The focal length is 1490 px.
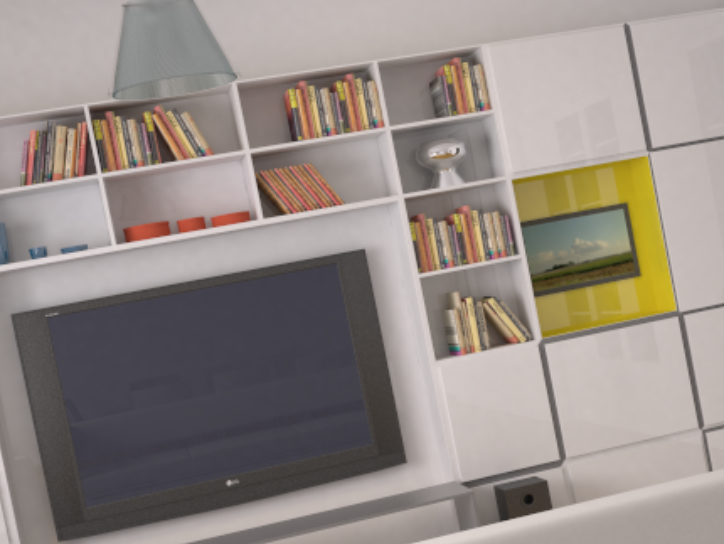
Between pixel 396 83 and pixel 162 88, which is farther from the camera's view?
pixel 396 83

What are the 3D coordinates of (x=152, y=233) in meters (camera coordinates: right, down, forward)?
(-0.95, -0.18, 7.04)

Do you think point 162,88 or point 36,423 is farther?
point 36,423

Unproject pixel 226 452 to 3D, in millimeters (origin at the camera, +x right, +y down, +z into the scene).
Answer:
(-636, 857, 7210)

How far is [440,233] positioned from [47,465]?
2115 mm

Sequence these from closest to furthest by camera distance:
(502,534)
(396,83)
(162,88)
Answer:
(502,534) → (162,88) → (396,83)

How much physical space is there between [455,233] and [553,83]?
883 mm

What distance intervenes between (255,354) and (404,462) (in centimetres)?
90

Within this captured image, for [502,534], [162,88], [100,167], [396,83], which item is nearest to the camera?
[502,534]

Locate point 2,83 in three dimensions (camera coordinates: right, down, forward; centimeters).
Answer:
(-166, -88, 728)

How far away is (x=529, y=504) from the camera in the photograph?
22.5 feet

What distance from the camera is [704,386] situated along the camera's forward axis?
7354mm

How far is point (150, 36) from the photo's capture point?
5.22 metres

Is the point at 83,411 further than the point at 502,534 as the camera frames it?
Yes

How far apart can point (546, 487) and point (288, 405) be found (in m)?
1.31

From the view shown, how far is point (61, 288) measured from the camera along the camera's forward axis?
284 inches

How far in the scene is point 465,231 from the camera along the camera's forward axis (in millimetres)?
7269

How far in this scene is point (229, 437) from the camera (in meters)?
7.21

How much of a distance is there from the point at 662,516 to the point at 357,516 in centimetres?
348

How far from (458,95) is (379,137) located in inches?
17.4

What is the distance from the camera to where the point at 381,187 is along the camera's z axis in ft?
24.4

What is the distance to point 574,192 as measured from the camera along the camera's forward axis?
7.60 metres

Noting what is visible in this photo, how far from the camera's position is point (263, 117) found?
737 centimetres
